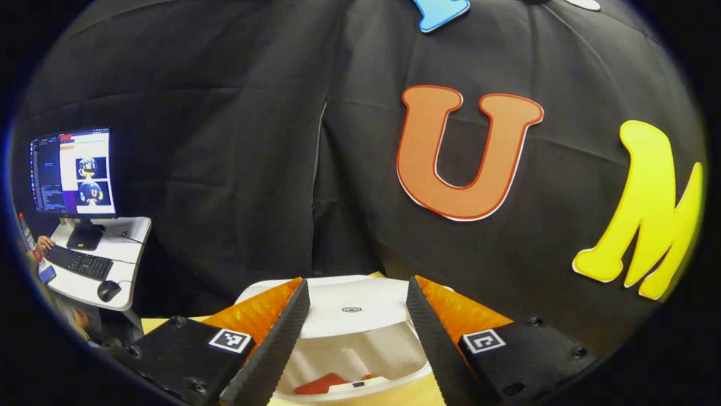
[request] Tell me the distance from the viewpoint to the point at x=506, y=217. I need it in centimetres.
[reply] 35.7 centimetres.
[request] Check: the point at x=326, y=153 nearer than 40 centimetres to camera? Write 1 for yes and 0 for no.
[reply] 0
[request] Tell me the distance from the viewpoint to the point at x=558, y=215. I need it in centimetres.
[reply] 27.8 centimetres.
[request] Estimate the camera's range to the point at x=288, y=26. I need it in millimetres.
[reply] 484 millimetres.
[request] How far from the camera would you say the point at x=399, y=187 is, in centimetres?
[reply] 52.4 centimetres.
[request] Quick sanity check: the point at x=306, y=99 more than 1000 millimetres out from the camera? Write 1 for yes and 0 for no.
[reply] 0
